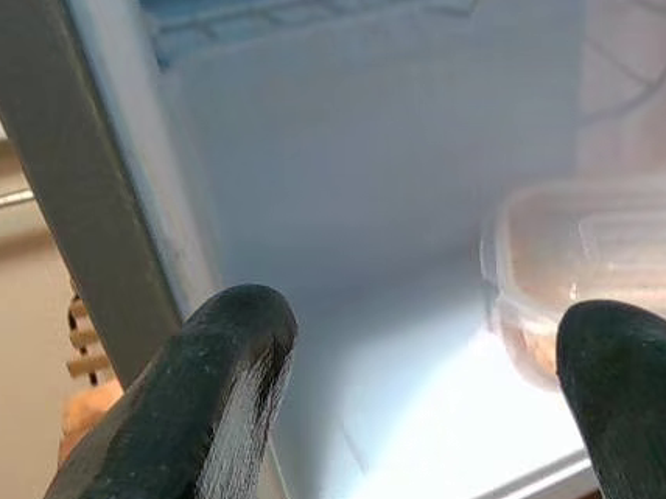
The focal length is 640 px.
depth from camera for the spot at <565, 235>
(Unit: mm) About 340 millimeters
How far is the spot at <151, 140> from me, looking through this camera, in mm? About 151 millimeters
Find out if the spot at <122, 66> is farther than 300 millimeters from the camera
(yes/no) No
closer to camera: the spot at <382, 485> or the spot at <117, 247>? The spot at <117, 247>
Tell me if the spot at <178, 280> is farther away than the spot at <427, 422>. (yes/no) No
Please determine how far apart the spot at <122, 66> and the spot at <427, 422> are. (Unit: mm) About 219 millimeters
